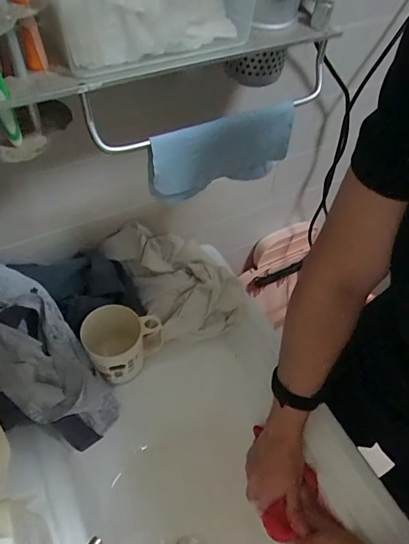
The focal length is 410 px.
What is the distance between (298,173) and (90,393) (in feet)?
1.63

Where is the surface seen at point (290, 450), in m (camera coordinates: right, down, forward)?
(0.113, 0.234, 0.542)

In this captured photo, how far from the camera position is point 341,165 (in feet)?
2.21

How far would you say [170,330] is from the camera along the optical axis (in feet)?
2.06

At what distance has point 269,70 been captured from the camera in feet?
1.42

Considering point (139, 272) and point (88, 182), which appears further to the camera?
point (139, 272)

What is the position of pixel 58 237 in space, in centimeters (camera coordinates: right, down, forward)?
(-20.6, -4.9, 58.3)

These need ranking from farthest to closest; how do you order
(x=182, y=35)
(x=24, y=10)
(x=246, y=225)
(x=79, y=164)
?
1. (x=246, y=225)
2. (x=79, y=164)
3. (x=182, y=35)
4. (x=24, y=10)

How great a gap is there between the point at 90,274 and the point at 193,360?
0.21m

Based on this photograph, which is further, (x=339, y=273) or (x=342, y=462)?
(x=342, y=462)

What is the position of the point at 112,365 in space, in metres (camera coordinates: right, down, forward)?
(-0.124, 0.127, 0.556)

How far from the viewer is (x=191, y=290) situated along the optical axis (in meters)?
0.63

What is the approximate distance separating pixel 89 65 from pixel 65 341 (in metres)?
0.34

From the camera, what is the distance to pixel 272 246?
2.671ft

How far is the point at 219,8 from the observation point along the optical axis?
1.222ft

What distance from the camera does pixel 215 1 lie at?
362 mm

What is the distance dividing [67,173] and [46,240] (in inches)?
4.64

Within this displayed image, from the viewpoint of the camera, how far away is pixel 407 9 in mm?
565

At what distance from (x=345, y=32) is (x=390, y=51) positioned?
0.07 meters

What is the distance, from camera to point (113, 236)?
624mm

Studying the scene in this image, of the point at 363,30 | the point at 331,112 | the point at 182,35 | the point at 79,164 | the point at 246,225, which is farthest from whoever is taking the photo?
the point at 246,225

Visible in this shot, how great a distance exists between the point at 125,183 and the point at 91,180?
2.01 inches

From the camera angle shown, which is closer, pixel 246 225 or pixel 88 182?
pixel 88 182
